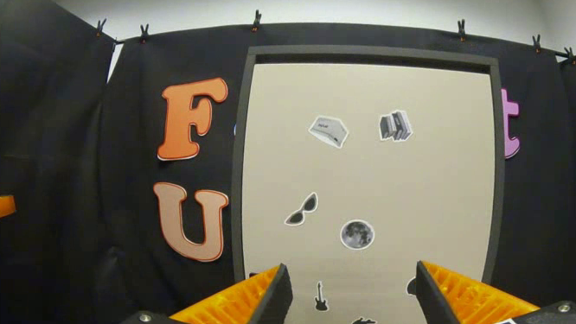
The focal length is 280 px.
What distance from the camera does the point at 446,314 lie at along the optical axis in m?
0.085

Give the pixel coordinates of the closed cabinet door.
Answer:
(368, 212)

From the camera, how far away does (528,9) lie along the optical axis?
33.71 inches

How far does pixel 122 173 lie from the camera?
921 mm

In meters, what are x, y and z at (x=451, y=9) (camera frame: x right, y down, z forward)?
(0.687, -0.768, 0.884)

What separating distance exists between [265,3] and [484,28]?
97.8 cm

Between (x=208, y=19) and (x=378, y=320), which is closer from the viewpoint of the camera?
(x=378, y=320)

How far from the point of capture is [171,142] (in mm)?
922

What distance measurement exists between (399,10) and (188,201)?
45.06 inches

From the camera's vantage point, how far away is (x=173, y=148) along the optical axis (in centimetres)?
92.0

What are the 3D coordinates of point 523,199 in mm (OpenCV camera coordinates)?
(795, 171, 695)

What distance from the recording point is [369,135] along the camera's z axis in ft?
0.989

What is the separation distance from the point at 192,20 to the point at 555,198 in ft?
5.398

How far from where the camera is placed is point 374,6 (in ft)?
2.965

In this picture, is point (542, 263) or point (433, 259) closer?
point (433, 259)

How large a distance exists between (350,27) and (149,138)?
0.860 metres

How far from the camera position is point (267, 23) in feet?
3.026
